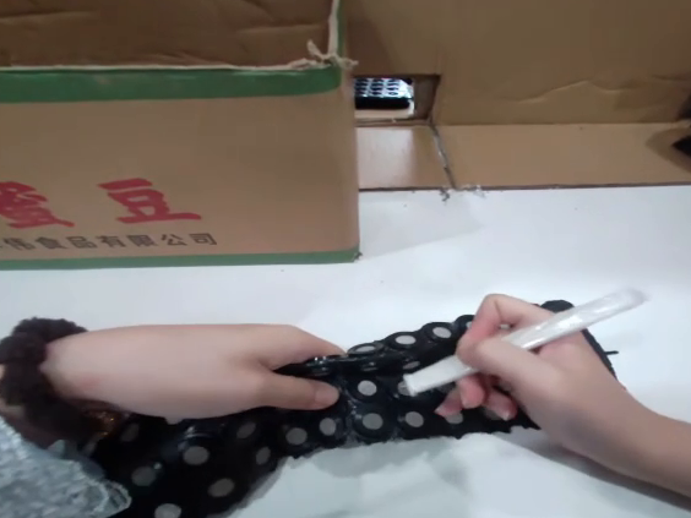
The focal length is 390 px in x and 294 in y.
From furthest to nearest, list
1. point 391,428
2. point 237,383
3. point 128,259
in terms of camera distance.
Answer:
1. point 128,259
2. point 391,428
3. point 237,383

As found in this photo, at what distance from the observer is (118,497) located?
157mm

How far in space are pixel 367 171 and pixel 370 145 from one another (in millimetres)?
72

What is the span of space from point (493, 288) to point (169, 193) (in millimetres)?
242

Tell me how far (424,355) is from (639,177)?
0.373 metres

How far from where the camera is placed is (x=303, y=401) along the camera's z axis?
0.567 ft

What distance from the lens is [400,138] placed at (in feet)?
1.602

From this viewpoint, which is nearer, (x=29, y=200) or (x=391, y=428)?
(x=391, y=428)

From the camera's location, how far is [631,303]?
0.487 ft

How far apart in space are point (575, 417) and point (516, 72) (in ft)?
1.599

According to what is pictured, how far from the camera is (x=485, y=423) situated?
0.183 meters

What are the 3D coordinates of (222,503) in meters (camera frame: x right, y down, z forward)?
(-0.054, 0.144, 0.161)

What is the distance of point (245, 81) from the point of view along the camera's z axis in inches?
7.56

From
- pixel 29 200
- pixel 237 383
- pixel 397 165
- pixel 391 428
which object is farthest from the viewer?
pixel 397 165

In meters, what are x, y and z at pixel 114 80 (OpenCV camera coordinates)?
(-0.096, -0.099, 0.198)

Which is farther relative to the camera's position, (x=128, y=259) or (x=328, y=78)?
(x=128, y=259)

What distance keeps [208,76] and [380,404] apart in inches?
8.49

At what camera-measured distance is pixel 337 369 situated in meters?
0.184

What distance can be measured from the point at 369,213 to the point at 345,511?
29.9 centimetres

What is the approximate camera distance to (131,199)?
0.859 feet

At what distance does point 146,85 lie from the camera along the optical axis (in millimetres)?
198

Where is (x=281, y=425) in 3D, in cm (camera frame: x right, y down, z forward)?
(-3.2, 11.2, 18.8)

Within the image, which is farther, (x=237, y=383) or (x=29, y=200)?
(x=29, y=200)
